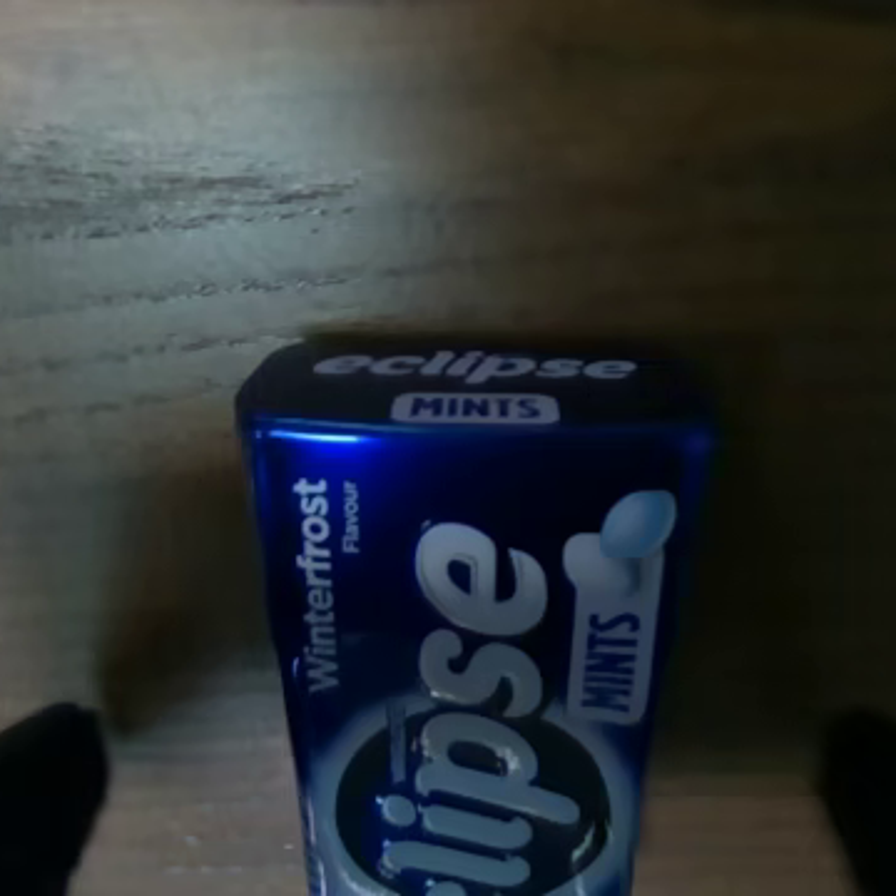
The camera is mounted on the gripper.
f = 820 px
the blue candy pack at pixel [476, 474] distance (gripper tips)	5 cm
